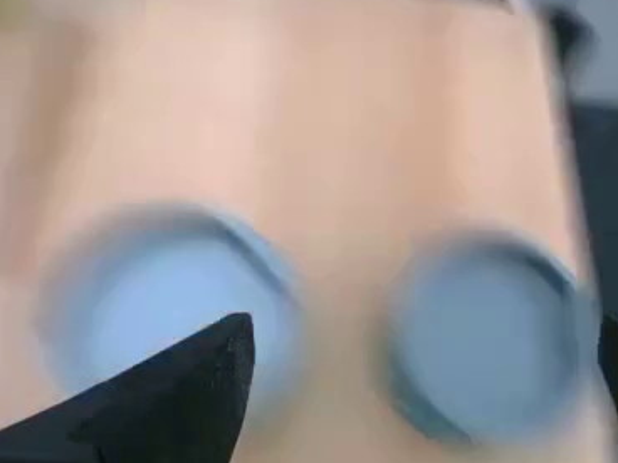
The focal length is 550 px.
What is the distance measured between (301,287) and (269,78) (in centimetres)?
9.5

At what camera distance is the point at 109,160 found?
0.693 feet

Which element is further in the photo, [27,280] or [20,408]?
[27,280]

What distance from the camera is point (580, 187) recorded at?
1422 mm

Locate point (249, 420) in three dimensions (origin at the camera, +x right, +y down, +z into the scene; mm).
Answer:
(-18, 59, 173)

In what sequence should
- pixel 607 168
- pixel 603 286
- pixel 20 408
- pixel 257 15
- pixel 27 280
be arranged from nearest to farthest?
pixel 257 15 → pixel 20 408 → pixel 27 280 → pixel 603 286 → pixel 607 168

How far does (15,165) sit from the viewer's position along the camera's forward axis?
0.37 m

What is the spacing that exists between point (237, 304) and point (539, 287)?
3.77 inches

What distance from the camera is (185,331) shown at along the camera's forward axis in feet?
0.52

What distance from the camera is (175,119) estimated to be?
0.726 feet

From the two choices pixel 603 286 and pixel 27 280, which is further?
pixel 603 286

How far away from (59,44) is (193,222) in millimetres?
319

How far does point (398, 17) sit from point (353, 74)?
4.5cm

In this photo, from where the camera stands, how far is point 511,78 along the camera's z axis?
0.25 meters

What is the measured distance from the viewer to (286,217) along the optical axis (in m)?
0.21

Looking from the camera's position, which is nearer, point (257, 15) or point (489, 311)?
point (489, 311)

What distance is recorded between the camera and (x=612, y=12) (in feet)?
5.86

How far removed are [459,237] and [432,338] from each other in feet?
0.20

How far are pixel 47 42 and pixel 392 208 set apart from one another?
1.064 feet

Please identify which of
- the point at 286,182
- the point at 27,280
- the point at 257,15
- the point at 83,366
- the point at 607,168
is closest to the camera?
the point at 83,366

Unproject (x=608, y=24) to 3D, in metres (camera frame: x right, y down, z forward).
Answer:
(1.028, -0.716, 1.755)

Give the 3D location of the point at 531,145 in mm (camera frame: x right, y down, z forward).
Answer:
(99, -39, 233)

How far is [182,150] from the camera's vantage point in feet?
0.71
